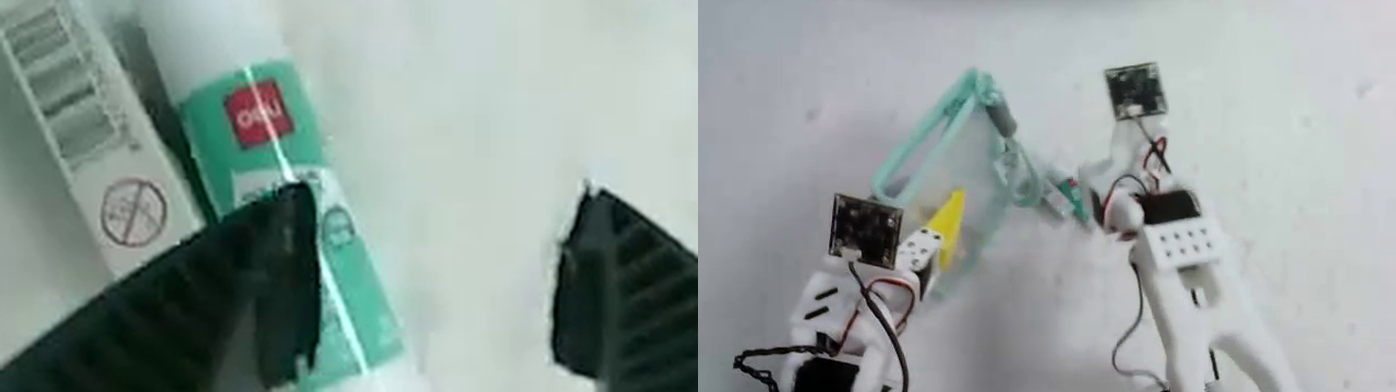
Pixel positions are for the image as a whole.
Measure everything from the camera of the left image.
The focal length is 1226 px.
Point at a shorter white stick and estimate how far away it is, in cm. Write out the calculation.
Position in the image: (80, 118)
Edges: (46, 145), (137, 97)
Apparent size = √((137 − 46)² + (145 − 97)²) = 103 px
Real size ≈ 1.6 cm
Depth = focal length × real size ÷ apparent size = 1226 × 1.6 ÷ 103 = 19.0 cm
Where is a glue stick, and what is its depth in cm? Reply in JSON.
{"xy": [265, 116], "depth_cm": 18.6}
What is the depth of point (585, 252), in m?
0.125
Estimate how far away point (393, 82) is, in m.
0.204
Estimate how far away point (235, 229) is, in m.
0.124
